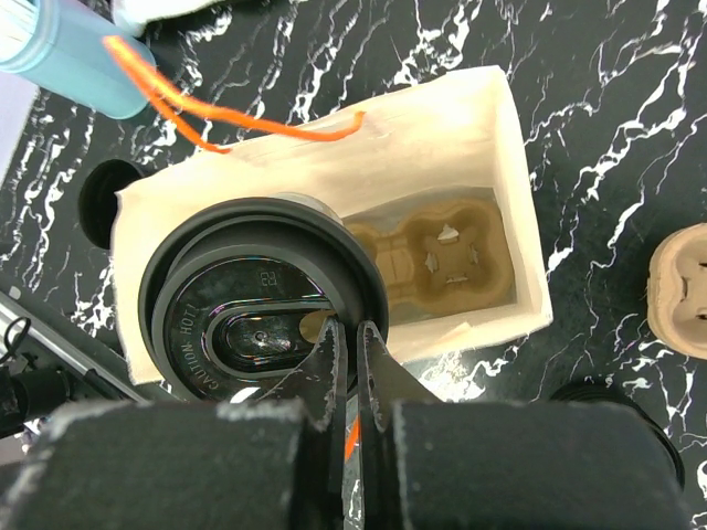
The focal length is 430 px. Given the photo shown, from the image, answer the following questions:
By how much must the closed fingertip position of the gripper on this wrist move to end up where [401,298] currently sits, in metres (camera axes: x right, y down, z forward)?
(0.044, 0.009, 0.273)

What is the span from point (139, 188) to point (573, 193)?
37.8 centimetres

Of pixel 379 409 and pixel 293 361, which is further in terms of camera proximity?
pixel 293 361

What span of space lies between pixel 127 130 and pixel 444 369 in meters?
0.502

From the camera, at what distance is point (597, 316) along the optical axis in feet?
1.351

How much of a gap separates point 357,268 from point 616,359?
367 mm

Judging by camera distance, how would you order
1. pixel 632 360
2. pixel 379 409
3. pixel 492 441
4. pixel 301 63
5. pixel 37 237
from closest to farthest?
pixel 492 441, pixel 379 409, pixel 632 360, pixel 301 63, pixel 37 237

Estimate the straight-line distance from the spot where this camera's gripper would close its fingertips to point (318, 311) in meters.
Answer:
0.013

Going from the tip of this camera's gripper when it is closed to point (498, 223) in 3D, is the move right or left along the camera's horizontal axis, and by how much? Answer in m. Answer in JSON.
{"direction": "right", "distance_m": 0.131}

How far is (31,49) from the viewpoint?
41.9cm

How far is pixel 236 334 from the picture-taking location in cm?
14.8

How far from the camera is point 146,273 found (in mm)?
146

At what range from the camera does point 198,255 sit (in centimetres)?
13.5

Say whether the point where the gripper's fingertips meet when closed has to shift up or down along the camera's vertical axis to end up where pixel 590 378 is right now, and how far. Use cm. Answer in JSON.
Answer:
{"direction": "down", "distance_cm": 8.5}

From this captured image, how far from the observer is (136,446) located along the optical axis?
3.2cm

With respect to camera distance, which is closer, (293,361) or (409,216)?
(293,361)

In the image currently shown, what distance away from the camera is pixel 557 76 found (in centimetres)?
42.4

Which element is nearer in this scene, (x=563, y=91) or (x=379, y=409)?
(x=379, y=409)

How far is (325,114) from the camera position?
0.490 metres

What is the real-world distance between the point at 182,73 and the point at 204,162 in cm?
38.7

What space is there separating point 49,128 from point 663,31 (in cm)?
75.1

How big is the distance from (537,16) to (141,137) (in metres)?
0.488

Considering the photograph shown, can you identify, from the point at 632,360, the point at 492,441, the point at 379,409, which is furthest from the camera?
the point at 632,360

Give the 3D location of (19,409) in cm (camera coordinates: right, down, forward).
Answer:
(-39.9, 16.4, 50.4)

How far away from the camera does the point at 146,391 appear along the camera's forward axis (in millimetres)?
556

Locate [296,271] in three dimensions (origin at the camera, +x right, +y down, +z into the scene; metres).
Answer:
(-0.020, 0.000, 0.139)

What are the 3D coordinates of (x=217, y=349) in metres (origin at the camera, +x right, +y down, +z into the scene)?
(-0.048, 0.027, 0.147)
